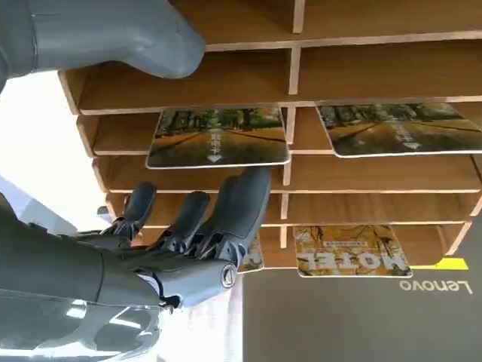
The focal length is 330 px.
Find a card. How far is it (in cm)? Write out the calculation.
Position in the image: (230, 137)
Endpoints: (153, 139), (284, 137)
Size in the image = sqrt((284 - 153)**2 + (139 - 137)**2) = 131 px
Real size ~ 5.4 cm
Depth = focal length * real size / size in the image = 330 * 5.4 / 131 = 13.6 cm
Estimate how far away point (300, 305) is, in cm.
30.3
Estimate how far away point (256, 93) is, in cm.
15.1
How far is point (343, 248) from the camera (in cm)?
17.5
